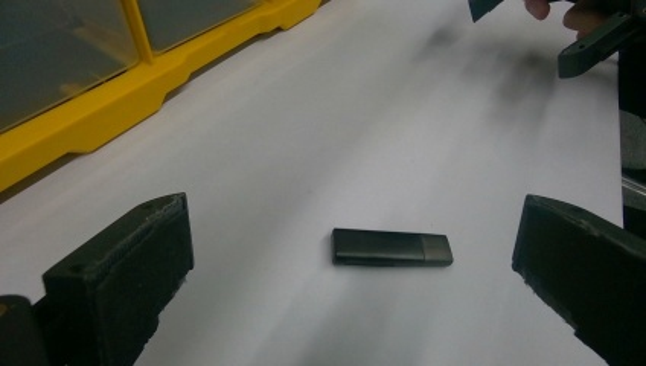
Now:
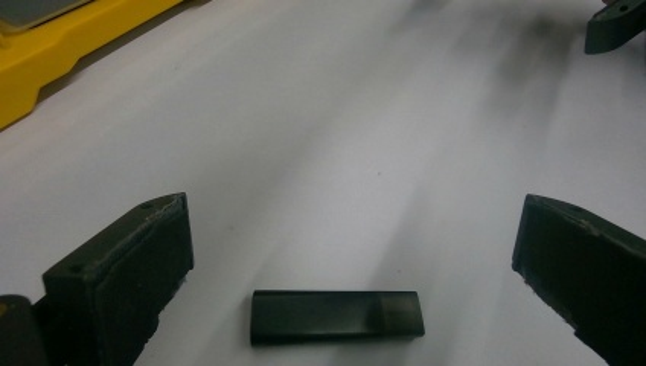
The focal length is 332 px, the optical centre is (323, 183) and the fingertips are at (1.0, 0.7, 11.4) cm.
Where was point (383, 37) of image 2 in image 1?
[408, 64]
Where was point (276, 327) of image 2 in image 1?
[351, 250]
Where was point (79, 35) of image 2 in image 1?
[195, 56]
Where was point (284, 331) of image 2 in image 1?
[357, 253]
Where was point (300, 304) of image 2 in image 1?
[367, 237]
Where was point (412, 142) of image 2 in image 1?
[434, 142]
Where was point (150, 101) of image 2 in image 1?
[240, 105]
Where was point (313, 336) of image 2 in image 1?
[376, 258]
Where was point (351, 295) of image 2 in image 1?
[399, 235]
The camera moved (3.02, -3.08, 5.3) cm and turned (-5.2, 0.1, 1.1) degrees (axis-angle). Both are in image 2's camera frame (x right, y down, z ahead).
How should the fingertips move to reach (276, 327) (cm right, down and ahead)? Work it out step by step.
Same point in image 1: (351, 250)
Lens distortion: small
With the camera's turn undone = (351, 250) rotated by (5.2, -0.1, -1.1) degrees = (351, 219)
Disparity in y = 219 - 327 = -108 px
Pixels from centre = 219 - 183 = 36 px
Depth = (focal length · move down - pixels from centre · move ahead) / disparity = (332 · (-3.08) - 36 · 5.3) / (-108) = (-1022.56 - 190.8) / (-108) = -1213.36 / (-108) = 11.2 cm
Right of the camera = (x - centre x) · depth / focal length = (276 - 323) · 11.2 / 332 = -1.6 cm
Down from the camera = (y - centre y) · depth / focal length = (327 - 183) · 11.2 / 332 = 4.9 cm
From the fingertips = (right, down, depth) - fingertips = (-1.6, 4.9, 11.2) - (1.0, 0.7, 11.4) = (-2.6, 4.2, -0.2) cm
Between the fingers? no
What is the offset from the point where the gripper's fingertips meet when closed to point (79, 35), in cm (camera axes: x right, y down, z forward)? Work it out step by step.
Same point in image 1: (195, 56)
Lens distortion: small
With the camera's turn undone = (195, 56) rotated by (5.2, -0.1, -1.1) degrees = (186, 23)
Disparity in x = 186 - 79 = 107 px
Pixels from centre = 186 - 323 = -137 px
Depth = (focal length · move right - pixels from centre · move ahead) / disparity = (332 · 3.02 - (-137) · 5.3) / 107 = (1002.64 - (-726.1)) / 107 = 1728.74 / 107 = 16.2 cm
Right of the camera = (x - centre x) · depth / focal length = (79 - 323) · 16.2 / 332 = -11.9 cm
Down from the camera = (y - centre y) · depth / focal length = (35 - 183) · 16.2 / 332 = -7.2 cm
From the fingertips = (right, down, depth) - fingertips = (-11.9, -7.2, 16.2) - (1.0, 0.7, 11.4) = (-12.9, -7.9, 4.8) cm
Between the fingers? no
